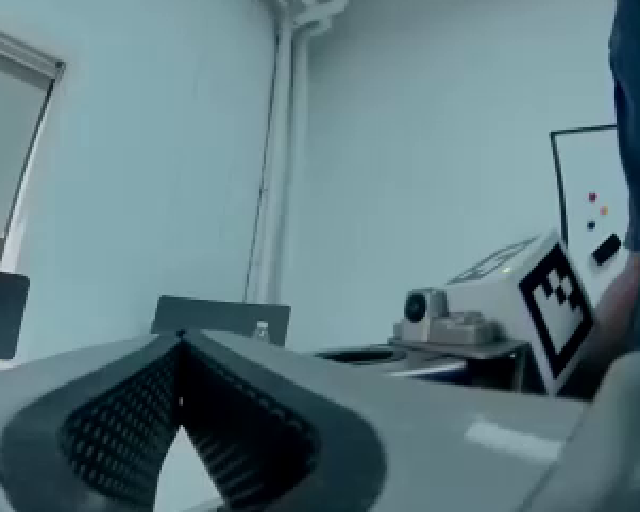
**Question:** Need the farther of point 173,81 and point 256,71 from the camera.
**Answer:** point 256,71

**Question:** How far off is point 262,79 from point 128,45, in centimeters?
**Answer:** 90

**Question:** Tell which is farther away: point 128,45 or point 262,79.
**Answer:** point 262,79

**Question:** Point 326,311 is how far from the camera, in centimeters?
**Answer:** 171

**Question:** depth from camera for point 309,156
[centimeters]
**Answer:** 188

